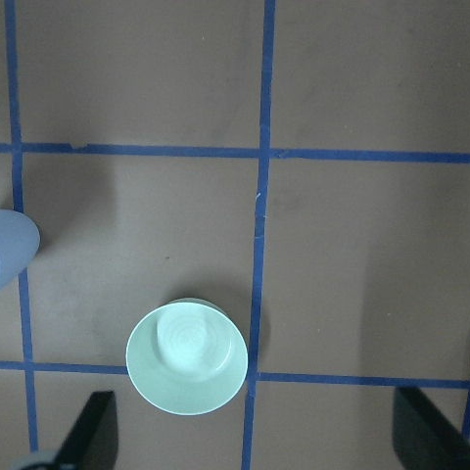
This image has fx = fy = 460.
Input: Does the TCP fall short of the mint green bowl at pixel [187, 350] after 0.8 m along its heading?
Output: Nope.
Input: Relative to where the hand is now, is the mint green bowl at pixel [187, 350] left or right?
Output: Left.
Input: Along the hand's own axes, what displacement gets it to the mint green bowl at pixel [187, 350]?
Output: Left 0.046 m / down 0.100 m / forward 0.314 m.
